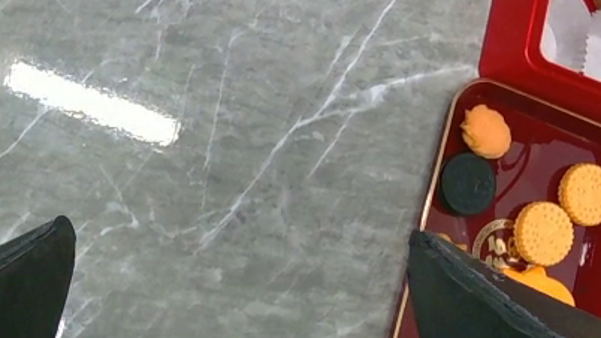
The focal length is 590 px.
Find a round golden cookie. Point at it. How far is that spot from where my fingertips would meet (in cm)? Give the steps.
Where the fingertips would meet: at (239, 239), depth ≈ 14.9 cm
Round golden cookie: at (588, 195), depth ≈ 44.7 cm
Ahead = object depth - fingertip depth = 44.7 - 14.9 = 29.8 cm
Right of the fingertips ≈ 25.6 cm
Down from the fingertips ≈ 0.2 cm
Distance = √(ahead² + right² + down²) = √(29.8² + 25.6² + 0.2²) = 39.3 cm
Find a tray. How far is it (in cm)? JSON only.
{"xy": [555, 139], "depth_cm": 45.7}
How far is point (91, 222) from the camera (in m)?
0.373
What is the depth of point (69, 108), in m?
0.375
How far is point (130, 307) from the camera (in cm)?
37.4
